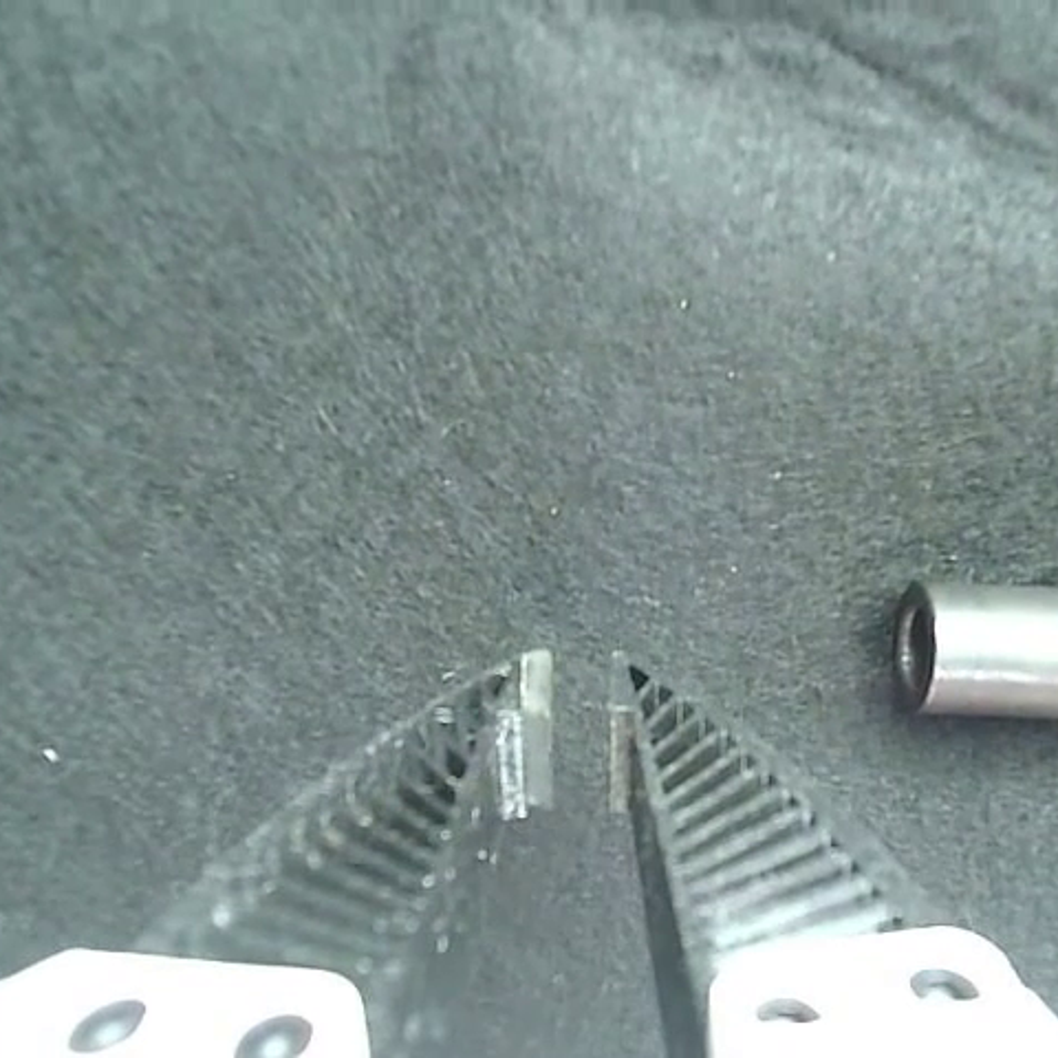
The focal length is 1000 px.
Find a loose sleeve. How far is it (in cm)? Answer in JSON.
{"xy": [1048, 653], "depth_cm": 11.8}
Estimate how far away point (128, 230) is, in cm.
12.7
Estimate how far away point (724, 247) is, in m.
0.127
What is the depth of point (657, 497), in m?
0.131
